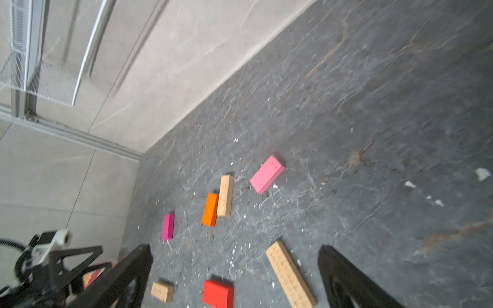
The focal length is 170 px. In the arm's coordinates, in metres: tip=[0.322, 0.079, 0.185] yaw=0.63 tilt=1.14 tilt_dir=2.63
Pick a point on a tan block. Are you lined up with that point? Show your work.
Tan block: at (300, 297)
Spot straight below the gripper: (334, 256)
Gap right in the image: about -0.045 m
Gap up in the image: about -0.041 m
Image right, in the arm's axes = (cos(yaw), sin(yaw)) = (cos(0.63), sin(0.63)) = (0.808, 0.589)
Image up, in the arm's axes = (-sin(yaw), cos(yaw)) = (-0.589, 0.808)
Move = gap right * image right + gap up * image up = -0.045 * (0.808, 0.589) + (-0.041) * (-0.589, 0.808) = (-0.012, -0.060) m
Goal = tip + move = (0.322, 0.079) + (-0.012, -0.060) = (0.310, 0.019) m
Distance to move = sqrt((-0.012)^2 + (-0.060)^2) = 0.061 m
Lined up (within 0.02 m)? 0.061 >= 0.02, so no
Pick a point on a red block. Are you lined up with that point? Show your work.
Red block: at (218, 296)
Spot straight below the gripper: (334, 256)
Gap right in the image: about -0.189 m
Gap up in the image: about -0.055 m
Image right, in the arm's axes = (cos(yaw), sin(yaw)) = (cos(0.63), sin(0.63)) = (0.808, 0.589)
Image up, in the arm's axes = (-sin(yaw), cos(yaw)) = (-0.589, 0.808)
Move = gap right * image right + gap up * image up = -0.189 * (0.808, 0.589) + (-0.055) * (-0.589, 0.808) = (-0.120, -0.156) m
Goal = tip + move = (0.322, 0.079) + (-0.120, -0.156) = (0.202, -0.077) m
Distance to move = sqrt((-0.120)^2 + (-0.156)^2) = 0.197 m
Lined up (within 0.02 m)? 0.197 >= 0.02, so no
